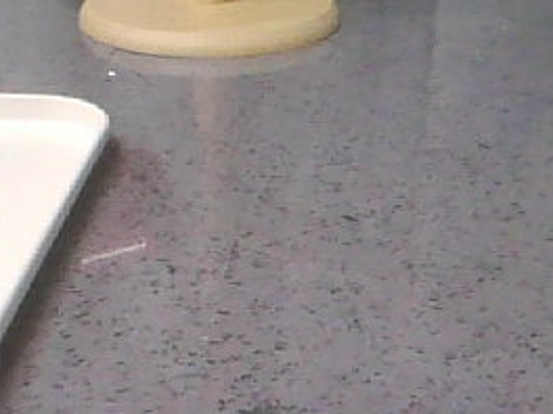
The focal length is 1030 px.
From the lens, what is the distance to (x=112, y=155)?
1.363 ft

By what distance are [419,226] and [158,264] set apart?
0.306 feet

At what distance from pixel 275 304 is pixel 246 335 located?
0.065 ft

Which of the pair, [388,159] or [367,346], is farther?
[388,159]

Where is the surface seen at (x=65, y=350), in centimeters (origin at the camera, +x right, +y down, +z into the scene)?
(-5.9, 4.0, 28.5)

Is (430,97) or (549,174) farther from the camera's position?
(430,97)

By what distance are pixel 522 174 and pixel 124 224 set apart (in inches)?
6.11

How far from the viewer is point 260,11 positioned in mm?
585

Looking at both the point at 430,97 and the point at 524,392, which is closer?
the point at 524,392

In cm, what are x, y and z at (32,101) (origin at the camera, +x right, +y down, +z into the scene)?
(-10.3, -4.4, 43.2)

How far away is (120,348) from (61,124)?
0.167 m

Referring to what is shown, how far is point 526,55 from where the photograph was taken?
1.804 ft

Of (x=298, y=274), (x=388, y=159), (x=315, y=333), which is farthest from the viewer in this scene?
(x=388, y=159)

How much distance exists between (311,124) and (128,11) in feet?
0.592

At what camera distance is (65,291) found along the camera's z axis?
1.030 feet

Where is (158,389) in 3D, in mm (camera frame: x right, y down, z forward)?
(-31, 48, 268)

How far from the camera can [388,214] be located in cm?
36.8

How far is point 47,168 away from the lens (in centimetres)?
39.7

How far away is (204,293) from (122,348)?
3.8 cm

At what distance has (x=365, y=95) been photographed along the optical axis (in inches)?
19.30

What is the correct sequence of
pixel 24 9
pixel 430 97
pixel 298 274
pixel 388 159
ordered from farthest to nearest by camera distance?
pixel 24 9
pixel 430 97
pixel 388 159
pixel 298 274

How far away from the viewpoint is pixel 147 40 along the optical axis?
1.795 ft

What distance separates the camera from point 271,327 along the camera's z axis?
0.974 ft
